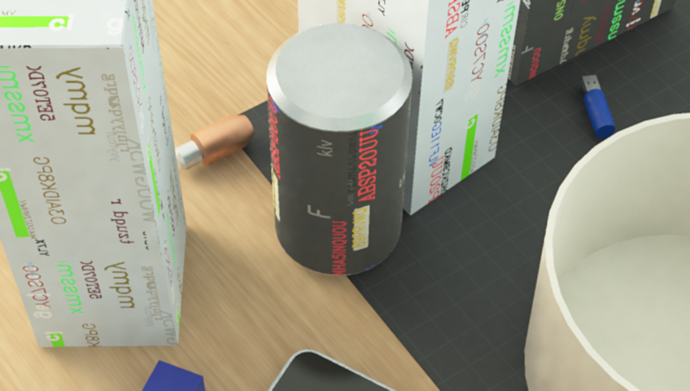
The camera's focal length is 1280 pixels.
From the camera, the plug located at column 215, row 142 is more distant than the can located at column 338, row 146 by 12 centimeters.
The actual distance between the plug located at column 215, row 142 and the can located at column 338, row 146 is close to 14 centimeters.
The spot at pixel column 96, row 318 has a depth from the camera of 61 centimeters.
